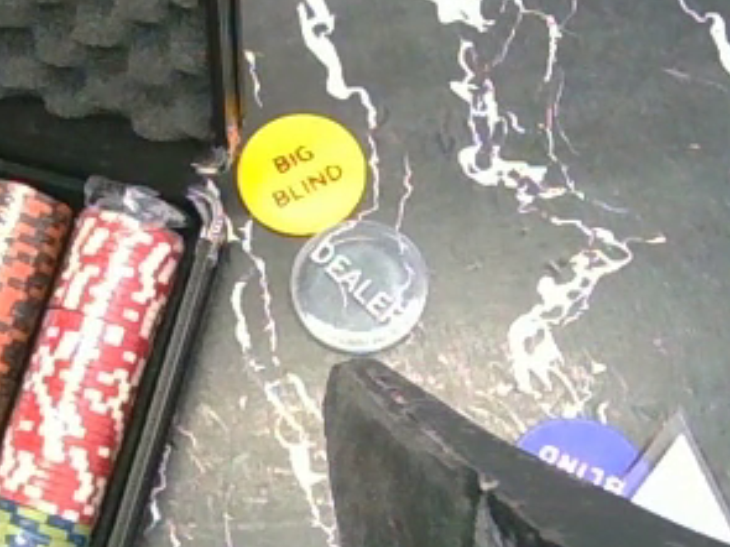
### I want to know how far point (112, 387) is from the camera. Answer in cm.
35.7

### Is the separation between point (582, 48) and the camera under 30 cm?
No.

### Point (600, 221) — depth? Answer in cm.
42.1

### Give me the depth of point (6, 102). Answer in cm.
38.4

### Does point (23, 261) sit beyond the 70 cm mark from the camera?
No.

